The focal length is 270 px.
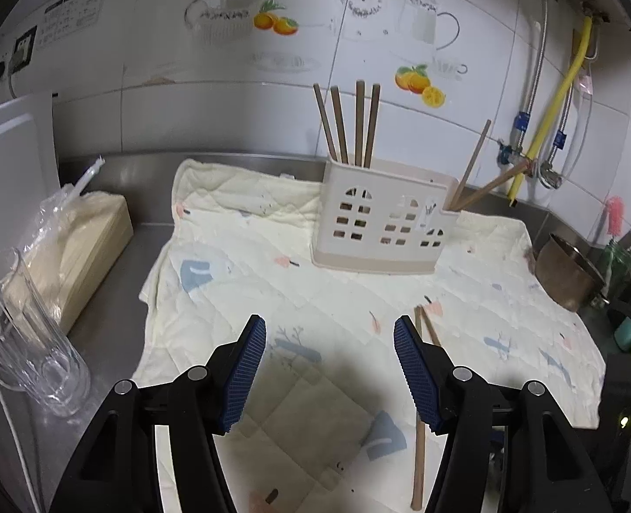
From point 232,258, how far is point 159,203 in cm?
17.1

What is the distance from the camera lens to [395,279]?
36.2 cm

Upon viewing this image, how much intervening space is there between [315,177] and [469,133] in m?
0.303

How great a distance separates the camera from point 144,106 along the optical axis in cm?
30.1

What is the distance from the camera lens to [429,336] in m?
0.281

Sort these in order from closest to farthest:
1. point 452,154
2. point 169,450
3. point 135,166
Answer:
point 169,450 → point 135,166 → point 452,154

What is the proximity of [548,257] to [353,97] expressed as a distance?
0.481 metres

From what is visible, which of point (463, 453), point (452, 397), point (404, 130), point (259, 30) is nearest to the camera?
point (463, 453)

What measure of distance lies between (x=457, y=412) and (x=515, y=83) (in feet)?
1.923

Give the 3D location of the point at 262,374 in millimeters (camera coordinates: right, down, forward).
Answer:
(-48, 103, 217)

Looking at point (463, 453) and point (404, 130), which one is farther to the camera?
point (404, 130)

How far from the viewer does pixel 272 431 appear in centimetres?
17.6

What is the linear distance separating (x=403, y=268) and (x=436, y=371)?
30.4cm

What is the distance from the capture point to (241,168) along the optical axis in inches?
14.32

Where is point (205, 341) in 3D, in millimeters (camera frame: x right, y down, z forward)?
(-105, 80, 231)

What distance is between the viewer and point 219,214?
1.219 ft

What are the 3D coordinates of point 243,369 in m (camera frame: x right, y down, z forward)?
(-0.026, 0.040, 0.088)

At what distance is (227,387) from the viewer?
2.84 inches

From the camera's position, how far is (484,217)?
18.77 inches

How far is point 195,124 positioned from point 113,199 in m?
0.168

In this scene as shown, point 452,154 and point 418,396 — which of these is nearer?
point 418,396

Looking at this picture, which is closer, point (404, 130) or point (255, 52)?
point (255, 52)

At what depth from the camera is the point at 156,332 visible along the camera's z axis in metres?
0.222
